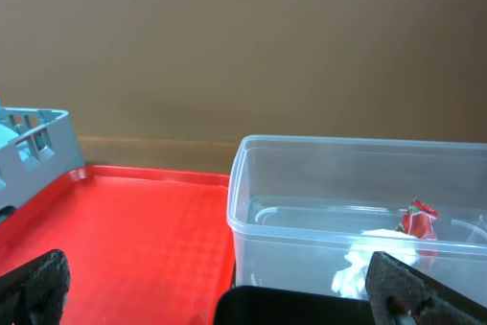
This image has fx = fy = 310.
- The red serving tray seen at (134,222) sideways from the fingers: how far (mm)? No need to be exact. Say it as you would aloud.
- One hundred ten millimetres to the left.
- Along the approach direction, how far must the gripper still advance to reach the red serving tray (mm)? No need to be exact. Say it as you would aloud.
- Two hundred fifty-seven millimetres.
